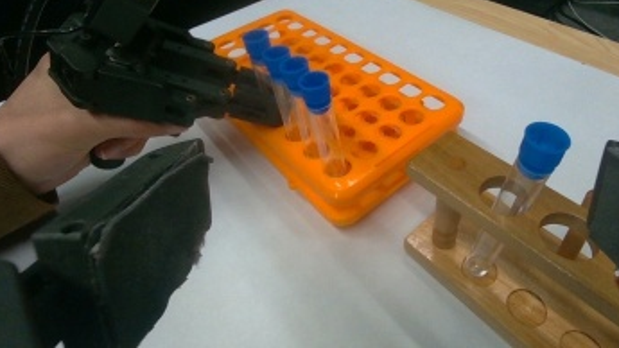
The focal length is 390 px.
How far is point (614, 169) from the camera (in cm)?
7.8
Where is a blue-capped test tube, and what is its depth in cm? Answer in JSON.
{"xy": [293, 67], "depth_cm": 21.8}
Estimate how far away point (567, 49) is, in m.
0.441
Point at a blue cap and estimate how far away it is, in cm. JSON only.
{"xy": [544, 146], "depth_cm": 14.3}
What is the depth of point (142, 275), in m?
0.066
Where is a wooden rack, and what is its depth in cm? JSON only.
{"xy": [558, 298], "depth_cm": 20.7}
